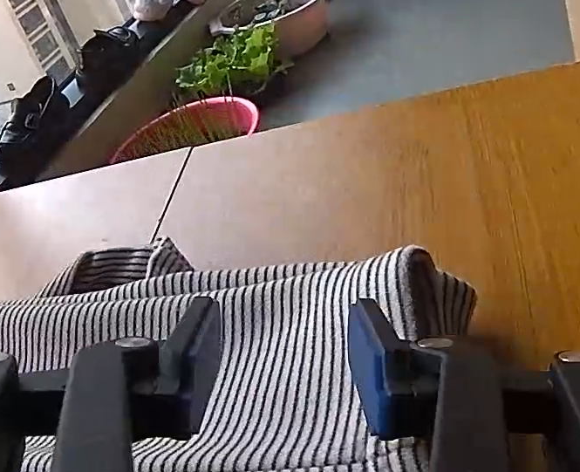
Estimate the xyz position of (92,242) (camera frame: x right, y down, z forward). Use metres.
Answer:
(-0.122, 0.005, 0.391)

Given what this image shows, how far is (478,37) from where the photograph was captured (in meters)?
1.541

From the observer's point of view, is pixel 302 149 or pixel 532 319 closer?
pixel 532 319

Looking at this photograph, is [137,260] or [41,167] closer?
[137,260]

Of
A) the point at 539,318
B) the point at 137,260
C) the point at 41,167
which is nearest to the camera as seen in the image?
the point at 539,318

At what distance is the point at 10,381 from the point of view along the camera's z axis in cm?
8.6

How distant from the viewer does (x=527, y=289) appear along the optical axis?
0.833 ft

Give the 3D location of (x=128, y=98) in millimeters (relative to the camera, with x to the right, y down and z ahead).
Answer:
(-388, -326, 1505)

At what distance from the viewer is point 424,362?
0.325ft

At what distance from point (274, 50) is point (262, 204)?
133.8 centimetres

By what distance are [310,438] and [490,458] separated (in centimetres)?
13.3

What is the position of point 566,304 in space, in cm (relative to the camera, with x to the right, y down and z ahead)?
(10.8, 2.9, 24.0)

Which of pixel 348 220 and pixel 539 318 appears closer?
pixel 539 318

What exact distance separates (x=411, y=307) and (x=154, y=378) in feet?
0.388

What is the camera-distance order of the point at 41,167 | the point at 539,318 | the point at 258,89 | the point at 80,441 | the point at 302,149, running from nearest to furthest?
the point at 80,441 → the point at 539,318 → the point at 302,149 → the point at 41,167 → the point at 258,89

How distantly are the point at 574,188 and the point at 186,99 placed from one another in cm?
140.0

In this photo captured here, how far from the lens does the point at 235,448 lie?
7.90 inches

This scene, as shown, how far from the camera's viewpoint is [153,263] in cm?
30.0

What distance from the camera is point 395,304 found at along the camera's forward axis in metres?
0.202

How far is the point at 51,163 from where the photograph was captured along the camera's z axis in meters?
1.294

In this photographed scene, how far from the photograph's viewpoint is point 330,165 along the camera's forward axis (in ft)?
1.215

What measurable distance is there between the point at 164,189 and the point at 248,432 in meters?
0.236

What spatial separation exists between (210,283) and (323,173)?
0.142 meters
